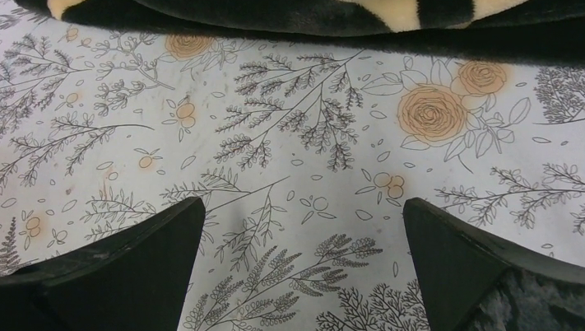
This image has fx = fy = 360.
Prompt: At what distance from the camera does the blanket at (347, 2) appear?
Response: about 19.3 centimeters

